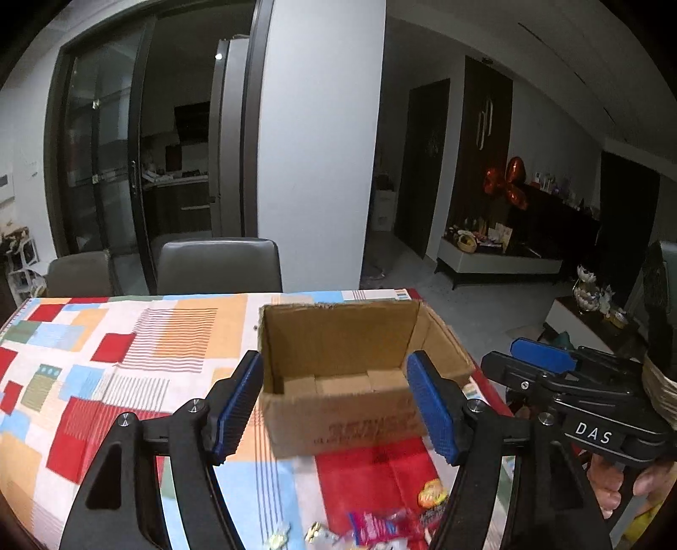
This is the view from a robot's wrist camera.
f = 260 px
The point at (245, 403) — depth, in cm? 9 cm
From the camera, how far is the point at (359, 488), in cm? 26 cm
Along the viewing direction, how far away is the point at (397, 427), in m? 0.28 m
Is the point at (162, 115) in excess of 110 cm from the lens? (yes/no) yes
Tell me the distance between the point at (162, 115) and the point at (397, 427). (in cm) 395 cm
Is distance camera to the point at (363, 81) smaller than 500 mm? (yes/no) no
